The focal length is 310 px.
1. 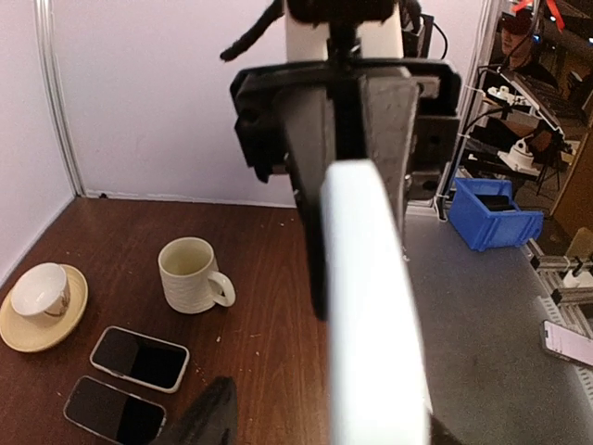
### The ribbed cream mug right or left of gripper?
left

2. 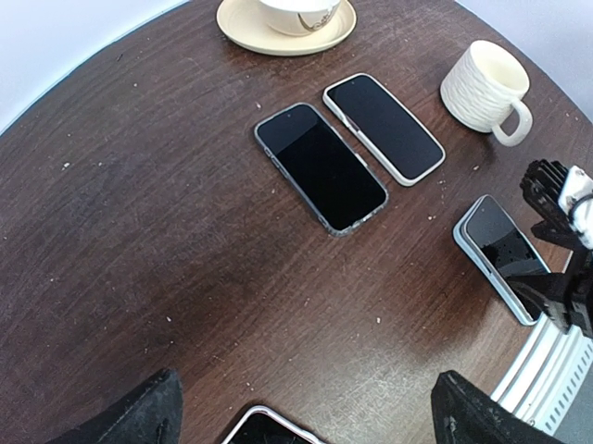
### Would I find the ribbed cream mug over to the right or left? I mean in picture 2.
right

